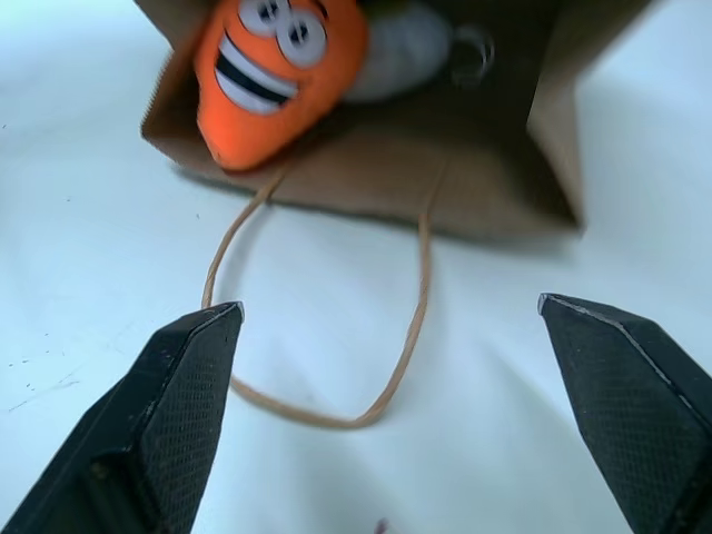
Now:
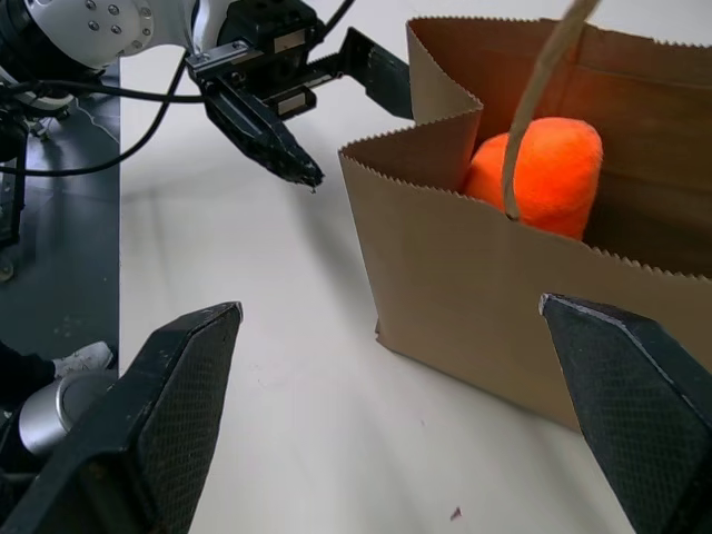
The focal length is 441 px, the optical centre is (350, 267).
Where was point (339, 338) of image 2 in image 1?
[176, 296]
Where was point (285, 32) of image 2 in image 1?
out of view
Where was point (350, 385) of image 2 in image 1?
hidden
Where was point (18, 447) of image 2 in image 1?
out of view
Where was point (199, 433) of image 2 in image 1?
on the gripper
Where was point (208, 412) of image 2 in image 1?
on the gripper
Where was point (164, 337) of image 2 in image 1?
on the gripper
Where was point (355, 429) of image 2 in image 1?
hidden
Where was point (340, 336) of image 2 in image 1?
[178, 292]
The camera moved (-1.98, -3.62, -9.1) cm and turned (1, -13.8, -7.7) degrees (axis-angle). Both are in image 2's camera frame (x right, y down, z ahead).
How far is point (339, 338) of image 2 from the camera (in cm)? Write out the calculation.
In image 1: (176, 296)
Lens distortion: small
With the camera's turn undone = (176, 296) rotated by (-1, 13.8, 7.7) degrees = (287, 286)
Shift in x = 287 − 339 = -52 px
Pixels from centre = 287 − 350 = -63 px
Depth = (focal length × move right − pixels from centre × move ahead) / shift = (441 × (-1.98) − (-63) × (-9.1)) / (-52) = (-873.18 − 573.3) / (-52) = -1446.48 / (-52) = 27.8 cm
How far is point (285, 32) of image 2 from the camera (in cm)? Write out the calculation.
In image 1: out of view, so can't triangulate
Depth ≈ 21.8 cm
